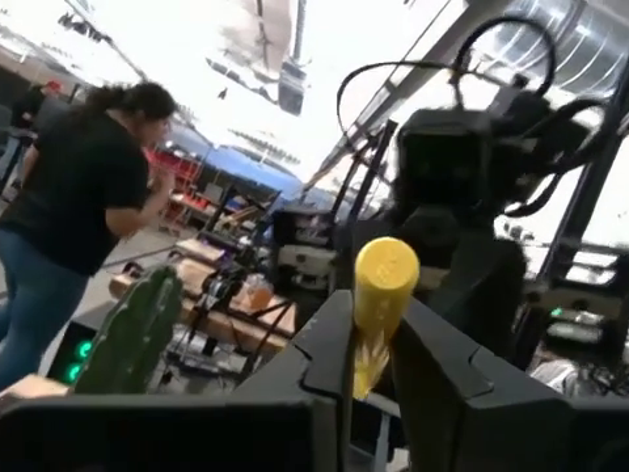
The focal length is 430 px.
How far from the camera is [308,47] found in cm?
429.9

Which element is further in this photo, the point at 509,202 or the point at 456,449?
the point at 509,202

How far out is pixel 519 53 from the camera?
271.4 cm

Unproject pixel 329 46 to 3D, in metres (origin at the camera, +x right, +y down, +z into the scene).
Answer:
(0.151, -1.830, 4.105)

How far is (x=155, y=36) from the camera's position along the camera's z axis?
517.5 cm

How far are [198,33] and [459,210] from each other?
5.378 m

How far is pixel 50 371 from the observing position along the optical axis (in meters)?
2.153

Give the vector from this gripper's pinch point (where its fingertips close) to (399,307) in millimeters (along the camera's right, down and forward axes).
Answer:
(0, -6, -25)

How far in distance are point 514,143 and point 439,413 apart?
200mm

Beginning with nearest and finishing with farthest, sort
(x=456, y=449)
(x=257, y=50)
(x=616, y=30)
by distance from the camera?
(x=456, y=449) < (x=616, y=30) < (x=257, y=50)

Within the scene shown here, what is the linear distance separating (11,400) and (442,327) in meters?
0.828

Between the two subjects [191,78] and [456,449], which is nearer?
[456,449]

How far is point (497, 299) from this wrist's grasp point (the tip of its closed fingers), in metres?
0.128

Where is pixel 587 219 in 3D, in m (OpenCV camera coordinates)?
(0.469, -0.028, 0.698)

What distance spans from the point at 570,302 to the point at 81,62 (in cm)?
618.5

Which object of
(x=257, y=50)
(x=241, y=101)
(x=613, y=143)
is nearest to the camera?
(x=613, y=143)

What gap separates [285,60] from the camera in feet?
15.456

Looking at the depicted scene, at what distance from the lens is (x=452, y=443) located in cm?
6.4

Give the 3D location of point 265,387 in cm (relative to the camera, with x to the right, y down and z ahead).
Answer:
(-0.7, 2.2, 6.1)

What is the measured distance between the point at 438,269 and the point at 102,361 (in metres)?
0.345

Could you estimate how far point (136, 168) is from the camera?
1741mm

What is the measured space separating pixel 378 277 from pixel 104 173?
5.978 feet

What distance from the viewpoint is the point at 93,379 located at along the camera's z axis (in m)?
0.415

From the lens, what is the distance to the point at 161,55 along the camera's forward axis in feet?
17.572

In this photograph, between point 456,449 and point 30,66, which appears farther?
point 30,66

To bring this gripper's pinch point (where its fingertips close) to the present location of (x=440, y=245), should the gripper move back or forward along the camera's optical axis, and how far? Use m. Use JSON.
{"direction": "forward", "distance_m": 0.114}

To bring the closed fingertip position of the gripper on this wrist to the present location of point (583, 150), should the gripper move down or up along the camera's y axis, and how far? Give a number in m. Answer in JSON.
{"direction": "up", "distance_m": 0.068}
